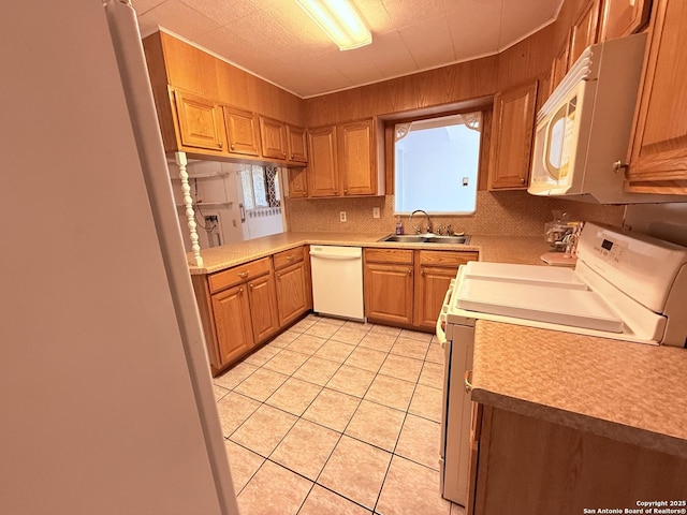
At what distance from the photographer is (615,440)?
611 mm

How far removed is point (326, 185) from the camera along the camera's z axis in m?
3.08

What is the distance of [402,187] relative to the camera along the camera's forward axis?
3115mm

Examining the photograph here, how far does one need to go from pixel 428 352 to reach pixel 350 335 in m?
0.74

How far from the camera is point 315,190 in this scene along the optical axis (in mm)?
3156

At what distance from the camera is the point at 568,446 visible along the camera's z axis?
2.18 ft

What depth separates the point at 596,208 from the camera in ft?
5.65

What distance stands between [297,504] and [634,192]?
1747 mm

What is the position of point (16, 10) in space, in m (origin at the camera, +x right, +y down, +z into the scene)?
(-0.41, -0.31, 0.35)

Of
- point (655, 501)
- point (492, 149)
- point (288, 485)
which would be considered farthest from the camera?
point (492, 149)

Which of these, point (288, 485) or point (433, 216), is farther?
point (433, 216)

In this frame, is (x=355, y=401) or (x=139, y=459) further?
(x=355, y=401)

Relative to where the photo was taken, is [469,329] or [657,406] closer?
[657,406]

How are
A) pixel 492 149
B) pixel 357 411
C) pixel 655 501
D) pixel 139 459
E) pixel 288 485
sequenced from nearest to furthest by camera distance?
1. pixel 139 459
2. pixel 655 501
3. pixel 288 485
4. pixel 357 411
5. pixel 492 149

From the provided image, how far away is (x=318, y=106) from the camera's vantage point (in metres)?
3.00

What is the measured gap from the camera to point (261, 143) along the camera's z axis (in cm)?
253

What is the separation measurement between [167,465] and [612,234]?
1538 mm

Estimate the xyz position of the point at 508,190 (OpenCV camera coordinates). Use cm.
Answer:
(147, -60, 248)

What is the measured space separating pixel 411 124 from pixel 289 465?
3030 millimetres

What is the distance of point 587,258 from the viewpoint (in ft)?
4.04

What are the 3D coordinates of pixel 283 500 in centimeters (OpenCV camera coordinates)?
(-27, 111, 127)

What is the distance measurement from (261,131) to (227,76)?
468 millimetres

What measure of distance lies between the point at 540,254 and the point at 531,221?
2.81ft
